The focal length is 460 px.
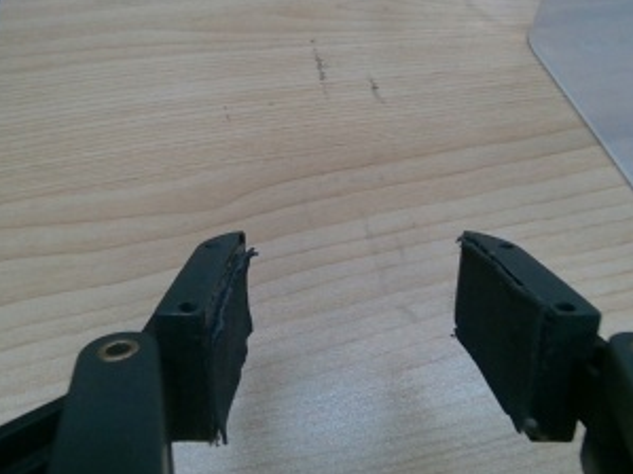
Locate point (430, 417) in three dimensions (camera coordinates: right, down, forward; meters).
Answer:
(0.032, 0.050, 0.128)

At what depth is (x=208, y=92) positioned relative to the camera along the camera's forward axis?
0.661 ft

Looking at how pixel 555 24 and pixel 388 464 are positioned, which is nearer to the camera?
pixel 388 464

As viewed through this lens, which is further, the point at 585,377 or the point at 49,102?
the point at 49,102

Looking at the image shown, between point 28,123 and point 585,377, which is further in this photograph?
point 28,123

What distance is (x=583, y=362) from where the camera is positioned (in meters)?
0.07

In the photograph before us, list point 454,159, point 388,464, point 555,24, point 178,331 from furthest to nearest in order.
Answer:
point 555,24 > point 454,159 > point 388,464 > point 178,331

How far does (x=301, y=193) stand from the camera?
171mm

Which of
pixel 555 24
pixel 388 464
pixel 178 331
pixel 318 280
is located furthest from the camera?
pixel 555 24

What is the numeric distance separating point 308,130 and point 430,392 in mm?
111

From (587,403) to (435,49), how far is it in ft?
0.61

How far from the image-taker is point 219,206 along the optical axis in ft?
0.55

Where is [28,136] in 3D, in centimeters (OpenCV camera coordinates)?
(-11.9, -4.2, 18.6)

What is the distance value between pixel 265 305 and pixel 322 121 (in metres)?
0.09

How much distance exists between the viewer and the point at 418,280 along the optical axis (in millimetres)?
151

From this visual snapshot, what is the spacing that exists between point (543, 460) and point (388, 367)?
0.05m

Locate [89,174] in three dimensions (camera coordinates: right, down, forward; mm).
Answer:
(-88, -24, 175)

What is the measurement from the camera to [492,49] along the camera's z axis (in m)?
0.22

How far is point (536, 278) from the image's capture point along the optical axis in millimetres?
80

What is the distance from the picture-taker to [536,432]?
0.256 feet

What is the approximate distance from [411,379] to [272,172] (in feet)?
0.30

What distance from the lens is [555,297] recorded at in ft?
0.24

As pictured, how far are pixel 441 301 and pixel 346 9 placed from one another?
0.542 ft
